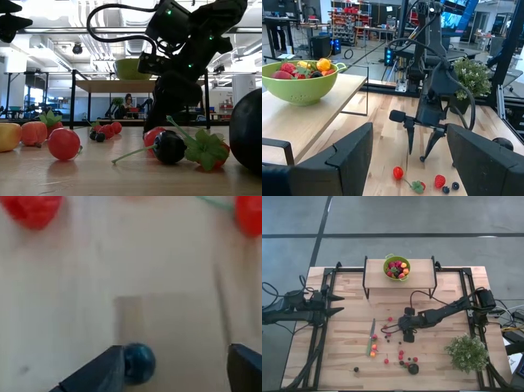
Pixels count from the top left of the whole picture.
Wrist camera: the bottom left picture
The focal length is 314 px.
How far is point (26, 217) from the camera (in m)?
0.118
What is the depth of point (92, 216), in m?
0.133
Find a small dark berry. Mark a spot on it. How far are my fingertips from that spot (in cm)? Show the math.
Where the fingertips would meet: at (183, 363), depth ~ 10.9 cm
Small dark berry: at (139, 363), depth ~ 11.6 cm
Forward = object depth - fingertip depth = 11.6 - 10.9 = 0.7 cm
Right of the fingertips ~ -1.6 cm
Down from the fingertips ~ 0.1 cm
Straight-line distance = sqrt(forward**2 + right**2 + down**2) = sqrt(0.7**2 + (-1.6)**2 + 0.1**2) = 1.7 cm
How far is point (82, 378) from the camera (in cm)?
7.9
